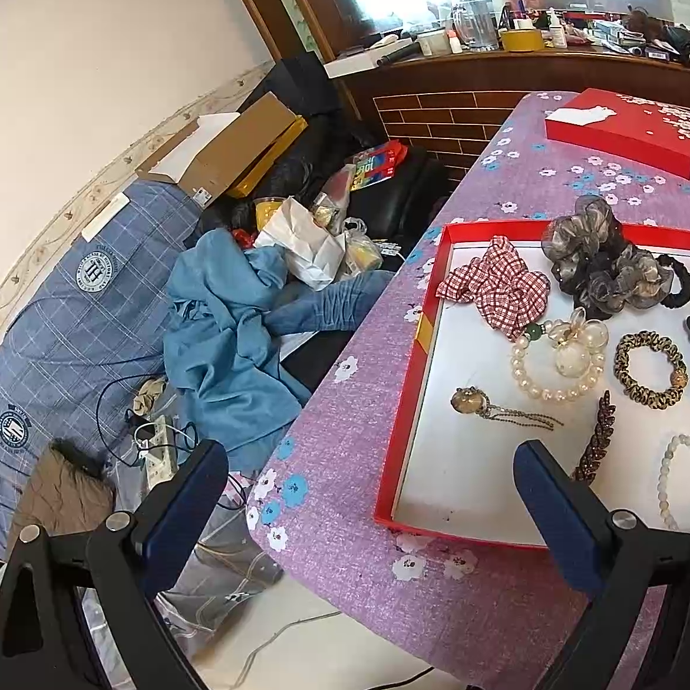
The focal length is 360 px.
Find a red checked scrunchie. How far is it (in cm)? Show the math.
Location: (499, 283)
Opposite edges: (469, 263), (530, 324)
Size in pixels = sqrt((530 - 469)^2 + (324 - 263)^2) = 86 px
Physical size ≈ 6.2 cm
Depth = focal length * physical size / size in pixels = 360 * 6.2 / 86 = 26.0 cm
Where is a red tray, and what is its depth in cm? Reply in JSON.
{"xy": [532, 472], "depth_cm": 9.3}
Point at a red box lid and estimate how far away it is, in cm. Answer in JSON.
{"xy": [623, 130], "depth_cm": 34.9}
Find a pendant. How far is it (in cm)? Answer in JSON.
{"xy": [472, 401], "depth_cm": 23.0}
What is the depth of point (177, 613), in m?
0.597
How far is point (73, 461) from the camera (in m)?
0.735
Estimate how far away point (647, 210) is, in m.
0.296
